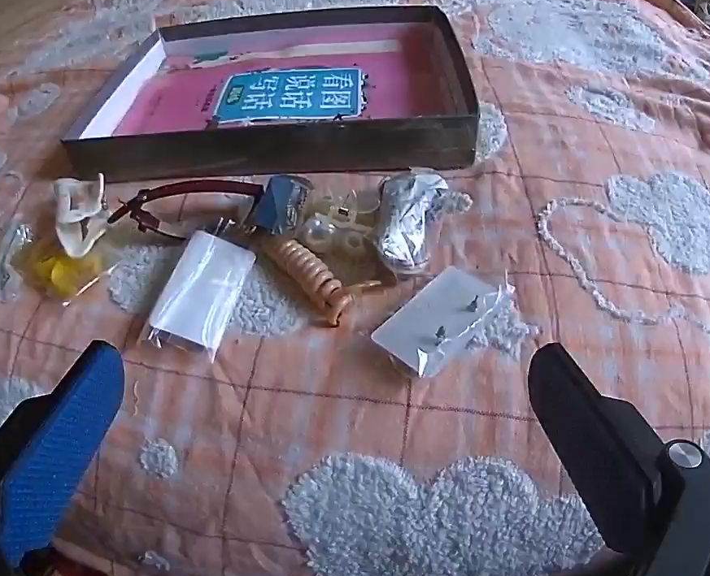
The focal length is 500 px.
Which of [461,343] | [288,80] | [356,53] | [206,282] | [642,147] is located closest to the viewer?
[461,343]

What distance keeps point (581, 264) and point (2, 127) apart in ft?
1.83

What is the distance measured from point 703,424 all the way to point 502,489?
0.378 ft

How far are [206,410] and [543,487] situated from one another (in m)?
0.17

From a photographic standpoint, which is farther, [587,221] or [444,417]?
[587,221]

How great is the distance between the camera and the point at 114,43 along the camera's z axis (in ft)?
1.73

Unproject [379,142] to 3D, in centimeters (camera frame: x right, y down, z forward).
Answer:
(1.6, -9.3, 31.2)

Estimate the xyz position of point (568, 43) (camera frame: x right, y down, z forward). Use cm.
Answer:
(23.3, -25.1, 45.2)

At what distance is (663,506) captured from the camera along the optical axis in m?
0.07

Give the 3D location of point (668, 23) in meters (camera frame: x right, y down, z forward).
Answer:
(0.408, -0.314, 0.478)

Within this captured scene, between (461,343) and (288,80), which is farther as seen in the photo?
(288,80)

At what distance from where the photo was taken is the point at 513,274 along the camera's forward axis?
268 mm

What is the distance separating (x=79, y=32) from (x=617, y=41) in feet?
2.39

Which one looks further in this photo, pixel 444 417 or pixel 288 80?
pixel 288 80

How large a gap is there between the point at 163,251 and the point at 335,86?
0.21 meters

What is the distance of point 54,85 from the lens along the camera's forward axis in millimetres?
461

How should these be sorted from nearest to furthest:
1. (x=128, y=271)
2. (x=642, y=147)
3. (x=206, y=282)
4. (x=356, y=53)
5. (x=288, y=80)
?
(x=206, y=282) → (x=128, y=271) → (x=642, y=147) → (x=288, y=80) → (x=356, y=53)

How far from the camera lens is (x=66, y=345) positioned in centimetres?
25.9

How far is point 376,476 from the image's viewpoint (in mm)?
219

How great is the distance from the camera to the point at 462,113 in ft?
1.13

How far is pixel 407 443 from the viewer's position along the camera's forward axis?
22.3cm

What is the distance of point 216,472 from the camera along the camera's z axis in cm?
22.4

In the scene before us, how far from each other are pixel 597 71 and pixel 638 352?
0.31 meters
